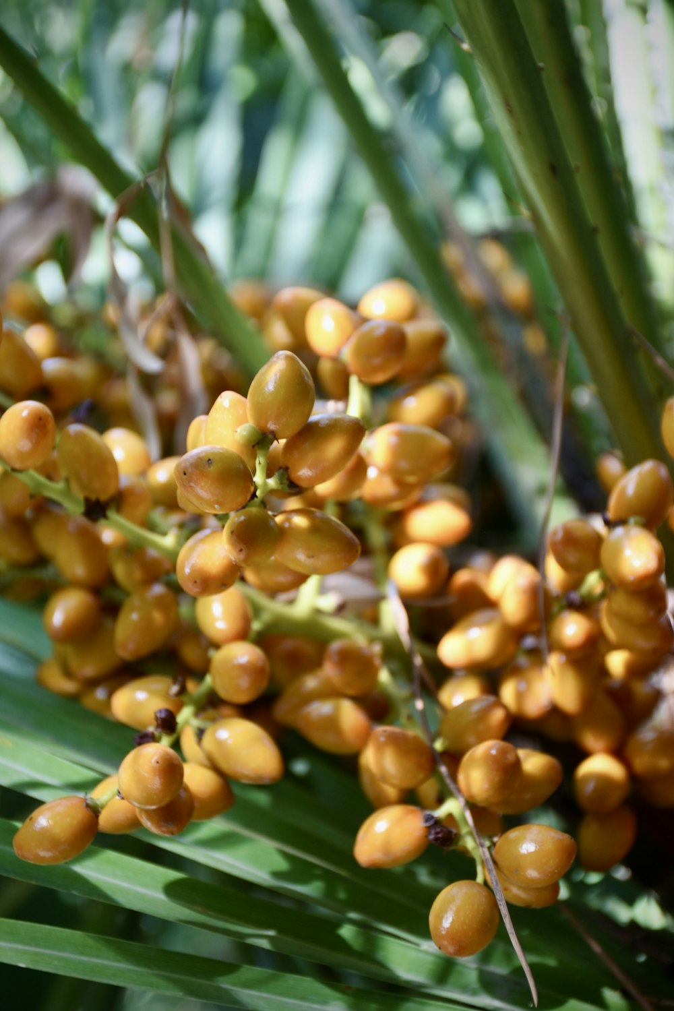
greater camera distance (the green stem near (x=532, y=259), the thin dry stick near (x=554, y=476)): the green stem
object width the shiny yellow fruit near (x=409, y=451): 13mm
the shiny yellow fruit near (x=409, y=451) maximum length: 20mm
the thin dry stick near (x=554, y=476) tip-to-tip length: 80mm
